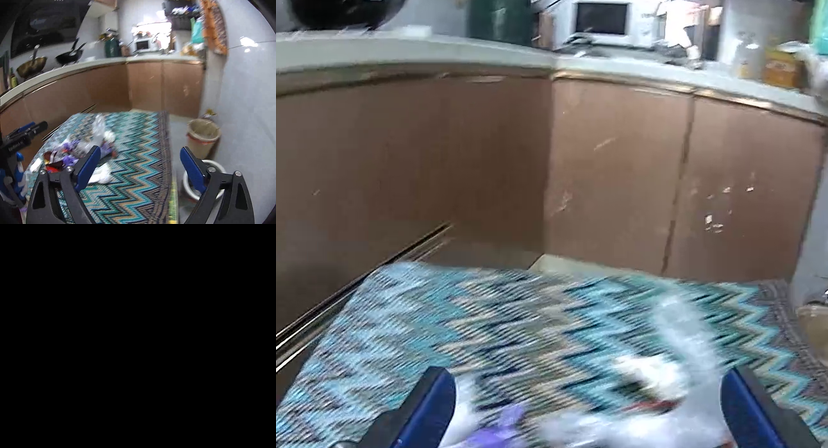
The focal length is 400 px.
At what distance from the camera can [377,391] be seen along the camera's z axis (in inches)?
12.79

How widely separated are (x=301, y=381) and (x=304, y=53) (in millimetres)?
385

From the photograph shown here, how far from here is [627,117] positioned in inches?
47.65

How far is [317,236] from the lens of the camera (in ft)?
1.624

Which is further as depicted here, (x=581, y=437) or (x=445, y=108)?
(x=445, y=108)

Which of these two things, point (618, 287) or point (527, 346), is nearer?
point (527, 346)

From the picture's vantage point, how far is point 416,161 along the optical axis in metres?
0.691

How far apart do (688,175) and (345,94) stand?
1.019 m

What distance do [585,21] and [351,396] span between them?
5.719ft

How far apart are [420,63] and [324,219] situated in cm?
31.0

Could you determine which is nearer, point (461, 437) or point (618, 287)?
point (461, 437)

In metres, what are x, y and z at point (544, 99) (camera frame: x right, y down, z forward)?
(-0.029, -0.393, 1.204)

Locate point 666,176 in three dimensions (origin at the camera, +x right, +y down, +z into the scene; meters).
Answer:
(0.364, -0.155, 1.227)

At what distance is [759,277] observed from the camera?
3.994 feet

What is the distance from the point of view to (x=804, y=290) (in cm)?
104.3

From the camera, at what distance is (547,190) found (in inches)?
54.66

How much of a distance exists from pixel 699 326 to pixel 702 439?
0.763 feet

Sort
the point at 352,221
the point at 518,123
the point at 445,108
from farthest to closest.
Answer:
the point at 518,123 > the point at 445,108 > the point at 352,221

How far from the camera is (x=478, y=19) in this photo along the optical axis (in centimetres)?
125.1

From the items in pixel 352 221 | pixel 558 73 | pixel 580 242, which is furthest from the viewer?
pixel 580 242

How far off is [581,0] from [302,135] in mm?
1561

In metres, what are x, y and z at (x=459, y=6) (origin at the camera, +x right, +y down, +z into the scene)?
(-0.426, -0.974, 1.532)

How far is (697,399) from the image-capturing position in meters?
0.242
